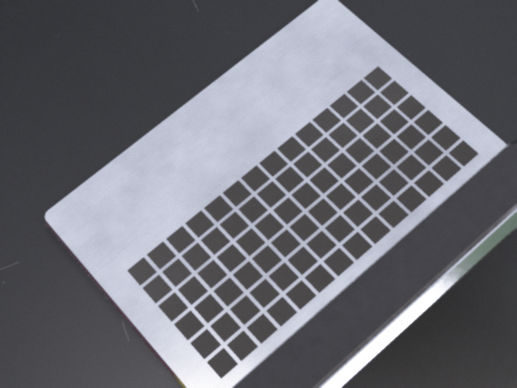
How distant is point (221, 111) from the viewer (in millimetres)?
736

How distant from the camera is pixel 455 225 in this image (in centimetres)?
56.8

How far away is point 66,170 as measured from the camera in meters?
0.737

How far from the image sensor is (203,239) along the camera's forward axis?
688mm

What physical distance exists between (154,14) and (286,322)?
30.9 cm

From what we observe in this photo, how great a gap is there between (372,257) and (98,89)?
0.277 m

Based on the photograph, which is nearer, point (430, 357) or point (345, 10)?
point (430, 357)

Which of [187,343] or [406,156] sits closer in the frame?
[187,343]

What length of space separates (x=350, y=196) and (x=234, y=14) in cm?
20.7

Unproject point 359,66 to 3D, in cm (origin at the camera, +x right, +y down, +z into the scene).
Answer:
(8.4, -10.5, 74.4)

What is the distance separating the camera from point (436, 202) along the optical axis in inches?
27.06

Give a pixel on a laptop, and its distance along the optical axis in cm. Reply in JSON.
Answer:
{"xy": [293, 210], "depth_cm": 69.2}

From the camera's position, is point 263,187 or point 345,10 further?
point 345,10

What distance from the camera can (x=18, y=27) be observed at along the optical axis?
2.631 feet

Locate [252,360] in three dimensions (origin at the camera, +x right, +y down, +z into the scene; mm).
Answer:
(-4, 120, 646)

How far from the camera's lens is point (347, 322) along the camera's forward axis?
0.547m

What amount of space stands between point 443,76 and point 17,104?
36.0 cm

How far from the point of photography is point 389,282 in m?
0.561
